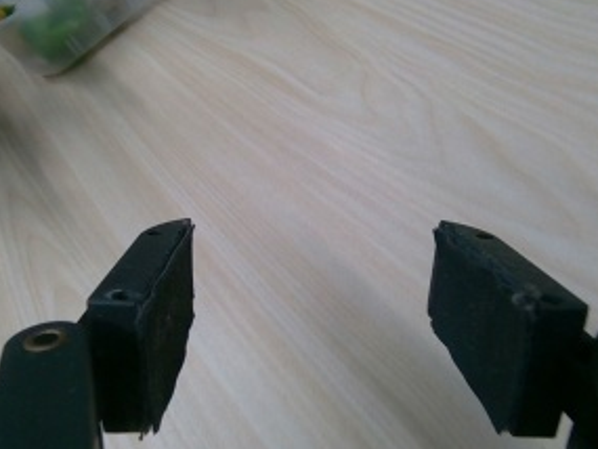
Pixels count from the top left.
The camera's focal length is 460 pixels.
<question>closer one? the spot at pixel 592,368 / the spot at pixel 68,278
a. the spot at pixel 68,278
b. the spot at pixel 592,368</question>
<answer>b. the spot at pixel 592,368</answer>
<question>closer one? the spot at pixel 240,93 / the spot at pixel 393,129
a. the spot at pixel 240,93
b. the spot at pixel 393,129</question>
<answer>b. the spot at pixel 393,129</answer>
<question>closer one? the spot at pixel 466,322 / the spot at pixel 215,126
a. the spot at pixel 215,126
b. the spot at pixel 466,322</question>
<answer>b. the spot at pixel 466,322</answer>
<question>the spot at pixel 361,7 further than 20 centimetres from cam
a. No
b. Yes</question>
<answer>b. Yes</answer>
